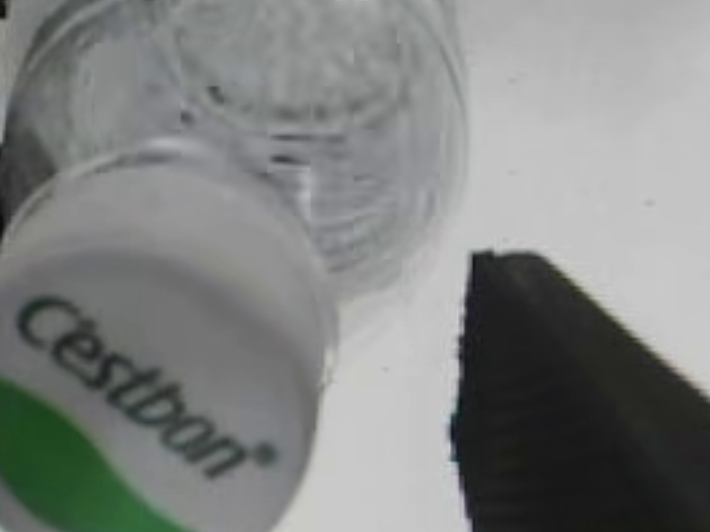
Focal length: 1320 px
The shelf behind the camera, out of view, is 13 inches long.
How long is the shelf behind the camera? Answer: The shelf is 13 inches long.
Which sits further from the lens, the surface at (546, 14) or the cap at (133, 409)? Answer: It would be the surface at (546, 14).
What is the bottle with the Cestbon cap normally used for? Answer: Holding drinking water
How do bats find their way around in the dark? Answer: Many bats use echolocation, listening for the echoes of their own calls.
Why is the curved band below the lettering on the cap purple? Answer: It's green, not purple.
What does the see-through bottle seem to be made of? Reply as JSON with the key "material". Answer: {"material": "plastic"}
